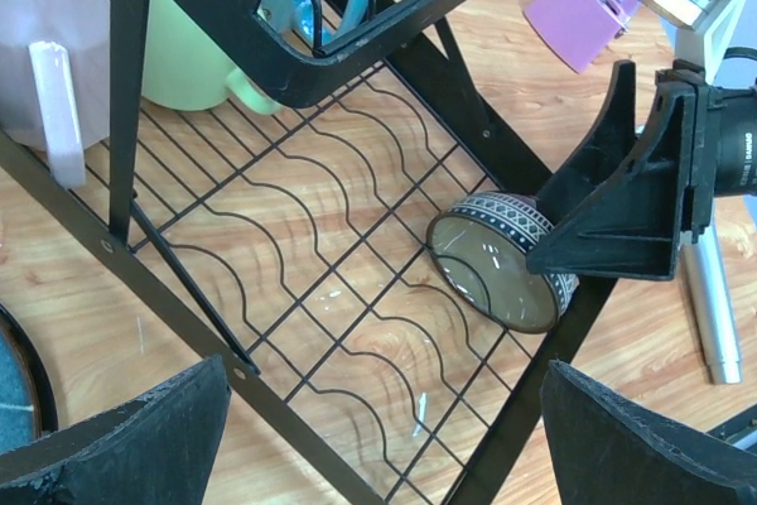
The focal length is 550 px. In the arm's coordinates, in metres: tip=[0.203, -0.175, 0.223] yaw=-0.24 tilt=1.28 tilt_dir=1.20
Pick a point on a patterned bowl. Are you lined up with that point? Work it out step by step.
Patterned bowl: at (485, 234)
Going straight down, the gripper lands at: (238, 451)
Error right in the image ≈ 0.134 m
Error up in the image ≈ 0.142 m
Image right, in the arm's axes = (cos(yaw), sin(yaw)) = (cos(-0.24), sin(-0.24)) = (0.971, -0.238)
Image up, in the arm's axes = (-sin(yaw), cos(yaw)) = (0.238, 0.971)
Move = error right × image right + error up × image up = 0.134 × (0.971, -0.238) + 0.142 × (0.238, 0.971) = (0.164, 0.106) m
Target = tip + move = (0.203, -0.175) + (0.164, 0.106) = (0.367, -0.069) m
Length of the move = √(0.164² + 0.106²) = 0.195 m
Lined up (within 0.02 m)? 0.195 ≥ 0.02, so no
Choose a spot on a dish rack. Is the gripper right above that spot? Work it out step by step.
Dish rack: at (251, 215)
Going straight down, the gripper lands at: (238, 451)
Error right in the image ≈ -0.008 m (measured parallel to the ground, though from here the point appears right of the landing spot)
Error up in the image ≈ 0.161 m
Image right, in the arm's axes = (cos(yaw), sin(yaw)) = (cos(-0.24), sin(-0.24)) = (0.971, -0.238)
Image up, in the arm's axes = (-sin(yaw), cos(yaw)) = (0.238, 0.971)
Move = error right × image right + error up × image up = -0.008 × (0.971, -0.238) + 0.161 × (0.238, 0.971) = (0.031, 0.158) m
Target = tip + move = (0.203, -0.175) + (0.031, 0.158) = (0.234, -0.017) m
Length of the move = √(0.031² + 0.158²) = 0.161 m
Lined up (within 0.02 m)? 0.161 ≥ 0.02, so no
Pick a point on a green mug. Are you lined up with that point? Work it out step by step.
Green mug: at (192, 76)
Going straight down, the gripper lands at: (238, 451)
Error right in the image ≈ -0.062 m
Error up in the image ≈ 0.222 m
Image right, in the arm's axes = (cos(yaw), sin(yaw)) = (cos(-0.24), sin(-0.24)) = (0.971, -0.238)
Image up, in the arm's axes = (-sin(yaw), cos(yaw)) = (0.238, 0.971)
Move = error right × image right + error up × image up = -0.062 × (0.971, -0.238) + 0.222 × (0.238, 0.971) = (-0.007, 0.230) m
Target = tip + move = (0.203, -0.175) + (-0.007, 0.230) = (0.196, 0.055) m
Length of the move = √((-0.007)² + 0.230²) = 0.230 m
Lined up (within 0.02 m)? 0.230 ≥ 0.02, so no
